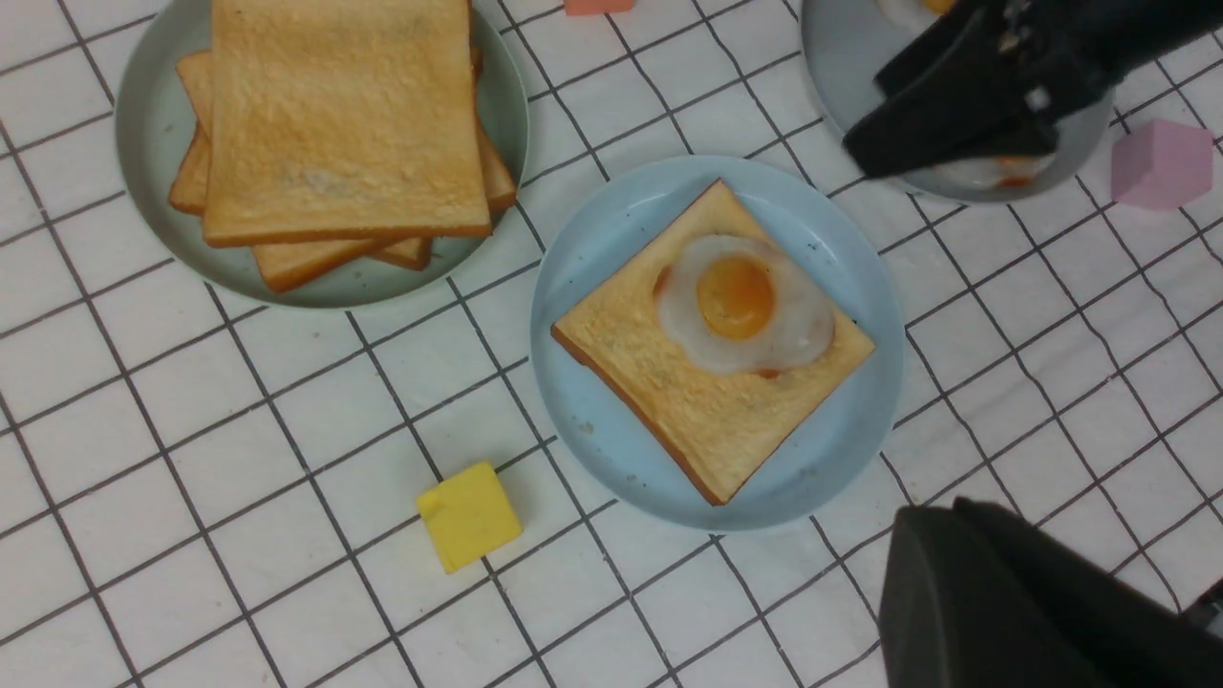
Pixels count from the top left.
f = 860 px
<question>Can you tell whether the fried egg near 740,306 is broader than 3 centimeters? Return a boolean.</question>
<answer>True</answer>
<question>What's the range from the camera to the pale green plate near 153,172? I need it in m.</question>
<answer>It's about 0.406 meters away.</answer>
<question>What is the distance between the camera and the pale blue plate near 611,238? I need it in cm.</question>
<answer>Approximately 43.9 centimeters.</answer>
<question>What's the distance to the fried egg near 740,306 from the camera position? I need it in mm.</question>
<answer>I'd estimate 418 millimeters.</answer>
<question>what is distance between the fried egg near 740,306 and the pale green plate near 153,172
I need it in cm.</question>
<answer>Approximately 28.4 centimeters.</answer>
